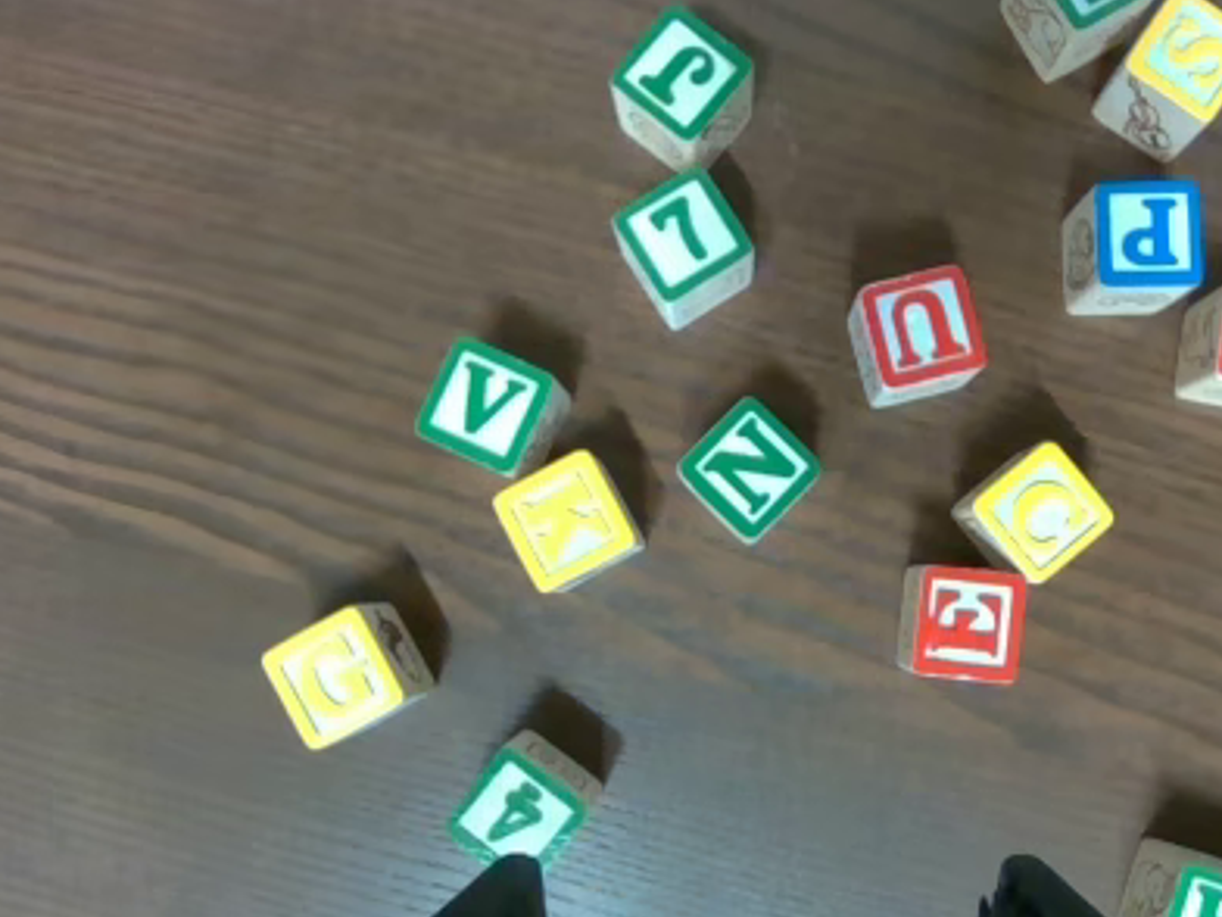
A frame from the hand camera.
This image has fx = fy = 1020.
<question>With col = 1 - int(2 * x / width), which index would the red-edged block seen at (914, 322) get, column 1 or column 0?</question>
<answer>column 0</answer>
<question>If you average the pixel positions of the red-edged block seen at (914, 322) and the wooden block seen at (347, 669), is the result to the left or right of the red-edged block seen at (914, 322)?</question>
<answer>left</answer>
